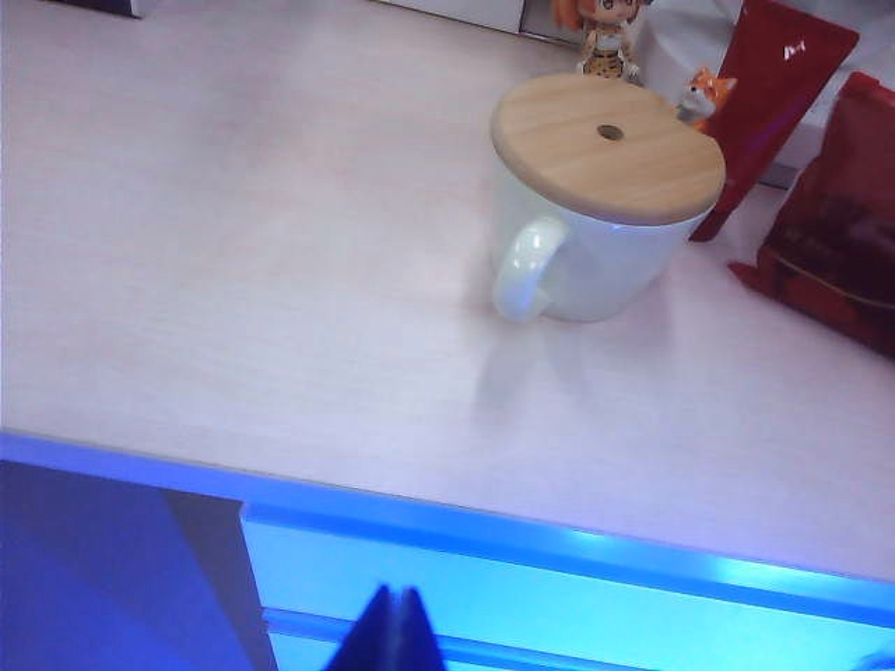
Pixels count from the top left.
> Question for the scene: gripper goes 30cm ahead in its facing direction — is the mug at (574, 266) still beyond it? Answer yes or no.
No
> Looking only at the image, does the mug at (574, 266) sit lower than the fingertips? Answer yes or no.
No.
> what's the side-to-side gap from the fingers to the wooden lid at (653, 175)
8.7cm to the right or so.
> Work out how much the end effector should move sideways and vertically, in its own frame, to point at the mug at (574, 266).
The sideways and vertical offset from the gripper's axis to the mug at (574, 266) is 5.7cm to the right and 2.6cm down.
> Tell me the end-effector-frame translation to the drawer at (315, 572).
The fingertips will meet the drawer at (315, 572) after a gripper-frame move of 6.7cm to the left, 18.8cm down and 16.5cm forward.
